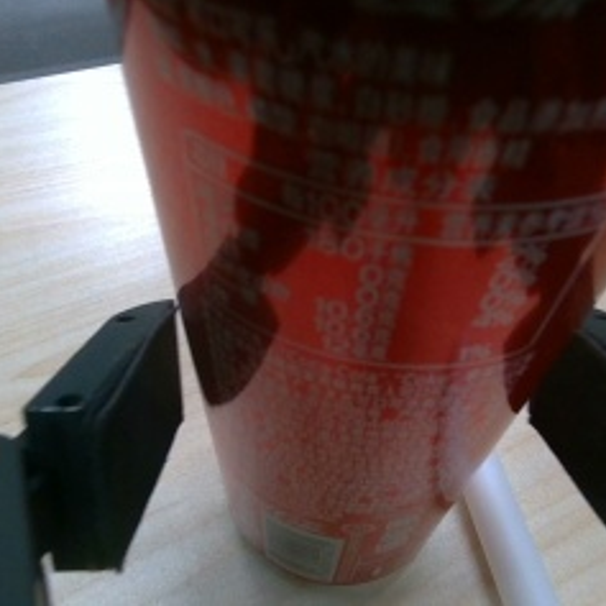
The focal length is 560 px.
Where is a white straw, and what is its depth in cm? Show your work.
Location: (515, 561)
Opposite edges: (483, 546), (526, 529)
Size in pixels = √((526 − 483)² + (546 − 529)²) = 46 px
Actual size ≈ 1.2 cm
Depth = focal length × actual size / size in pixels = 560 × 1.2 / 46 = 14.6 cm
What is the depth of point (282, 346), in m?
0.049
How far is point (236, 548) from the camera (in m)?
0.136
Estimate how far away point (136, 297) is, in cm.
18.2
